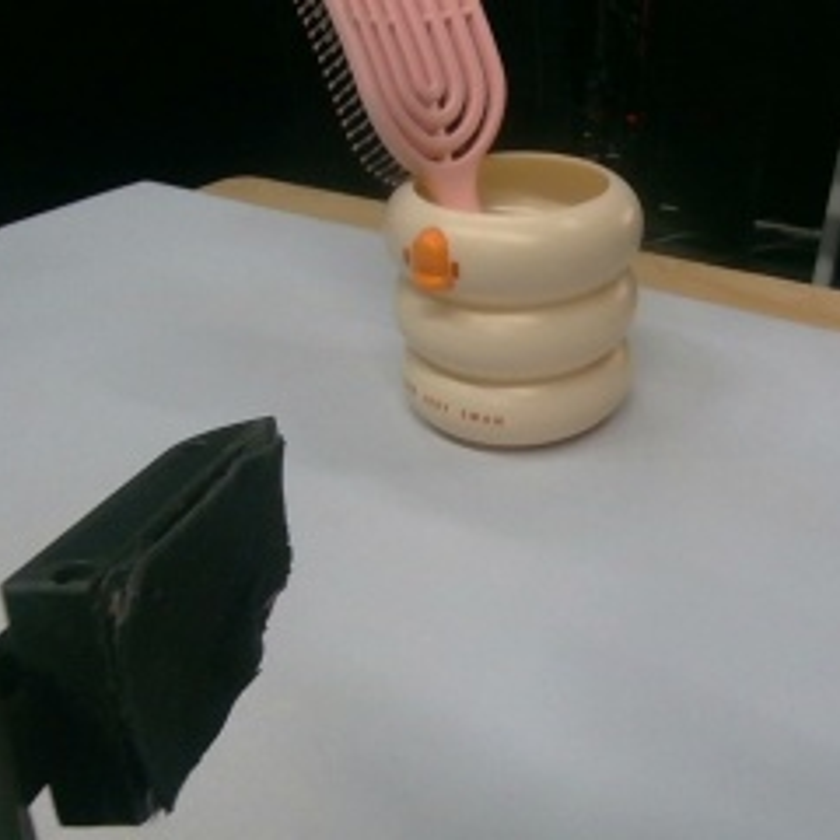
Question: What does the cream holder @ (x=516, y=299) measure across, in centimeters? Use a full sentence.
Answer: For the cream holder @ (x=516, y=299), the width is 9.5 cm.

